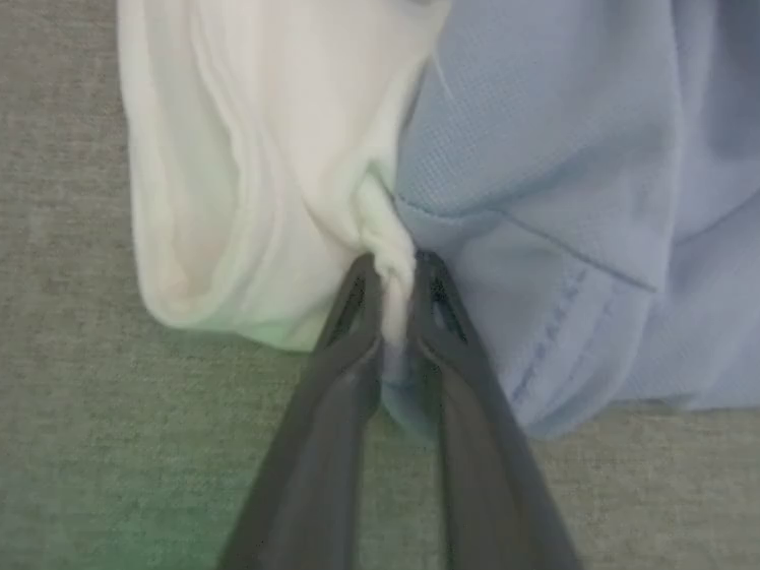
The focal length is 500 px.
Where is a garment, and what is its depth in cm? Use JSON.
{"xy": [275, 42], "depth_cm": 10.4}
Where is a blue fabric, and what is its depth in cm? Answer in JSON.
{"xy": [713, 184], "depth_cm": 10.0}
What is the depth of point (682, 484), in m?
0.095
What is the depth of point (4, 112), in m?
0.103
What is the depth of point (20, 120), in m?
0.102
